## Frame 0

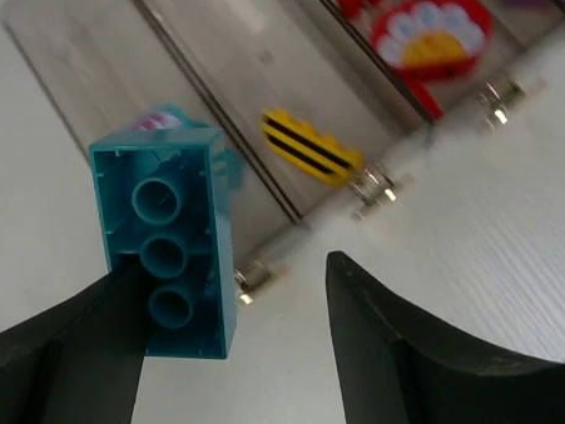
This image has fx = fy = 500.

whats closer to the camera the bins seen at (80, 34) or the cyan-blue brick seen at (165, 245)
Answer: The cyan-blue brick.
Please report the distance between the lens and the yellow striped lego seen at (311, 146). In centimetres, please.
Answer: ~27.8cm.
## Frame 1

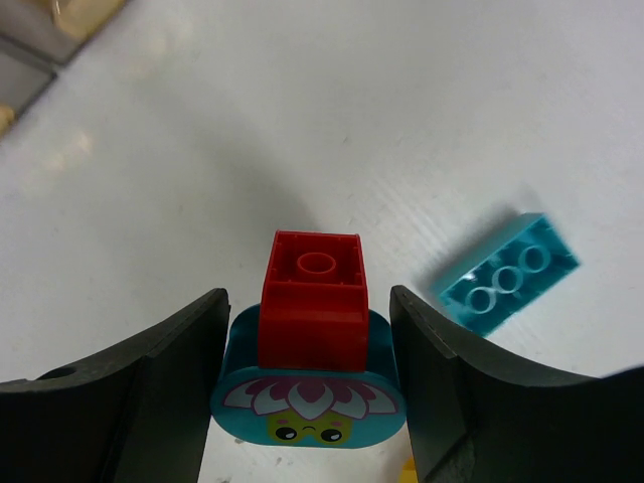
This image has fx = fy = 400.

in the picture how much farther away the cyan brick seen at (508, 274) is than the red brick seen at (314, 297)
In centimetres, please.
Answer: ~7.7cm.
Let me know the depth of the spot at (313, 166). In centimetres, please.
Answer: ~20.5cm.
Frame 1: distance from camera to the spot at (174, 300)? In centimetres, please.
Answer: ~21.3cm.
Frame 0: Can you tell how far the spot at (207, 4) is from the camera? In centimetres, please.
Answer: ~33.2cm.
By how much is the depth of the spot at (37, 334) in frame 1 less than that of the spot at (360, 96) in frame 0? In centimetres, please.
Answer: 8.9cm.
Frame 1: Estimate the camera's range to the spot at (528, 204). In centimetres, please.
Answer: ~20.5cm.
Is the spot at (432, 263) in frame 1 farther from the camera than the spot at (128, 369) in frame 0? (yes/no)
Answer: Yes.
